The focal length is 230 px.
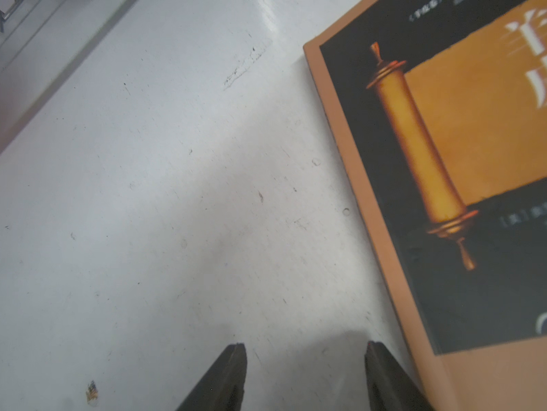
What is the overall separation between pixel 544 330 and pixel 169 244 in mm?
178

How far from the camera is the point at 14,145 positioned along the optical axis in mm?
230

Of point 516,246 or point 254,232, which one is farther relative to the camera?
point 254,232

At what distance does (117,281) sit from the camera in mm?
158

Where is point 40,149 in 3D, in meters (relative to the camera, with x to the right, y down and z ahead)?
(-0.211, -0.047, 0.216)

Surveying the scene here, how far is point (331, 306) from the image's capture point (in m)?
0.110

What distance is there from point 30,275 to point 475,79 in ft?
1.036

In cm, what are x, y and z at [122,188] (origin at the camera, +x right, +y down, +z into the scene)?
(-11.1, -1.1, 17.4)

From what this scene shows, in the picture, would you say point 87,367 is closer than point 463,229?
No

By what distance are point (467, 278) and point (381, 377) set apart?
0.155 ft

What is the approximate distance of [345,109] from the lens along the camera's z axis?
0.374ft

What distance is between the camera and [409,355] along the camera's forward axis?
9.3 cm

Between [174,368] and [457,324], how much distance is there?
0.143 metres

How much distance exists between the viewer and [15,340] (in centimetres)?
18.6

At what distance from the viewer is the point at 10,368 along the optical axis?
0.599 feet

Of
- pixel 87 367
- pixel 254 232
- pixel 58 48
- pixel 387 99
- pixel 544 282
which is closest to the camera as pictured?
pixel 544 282

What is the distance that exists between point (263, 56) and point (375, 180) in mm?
109

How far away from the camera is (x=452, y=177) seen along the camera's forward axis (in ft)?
0.299

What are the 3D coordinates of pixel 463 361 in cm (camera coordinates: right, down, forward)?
(6.9, 5.3, 8.0)

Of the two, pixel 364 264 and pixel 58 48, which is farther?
pixel 58 48

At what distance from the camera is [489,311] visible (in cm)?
8.0

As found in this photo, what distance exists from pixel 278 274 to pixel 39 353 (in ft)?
0.646

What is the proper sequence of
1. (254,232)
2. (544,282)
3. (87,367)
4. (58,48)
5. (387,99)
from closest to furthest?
(544,282) → (387,99) → (254,232) → (87,367) → (58,48)
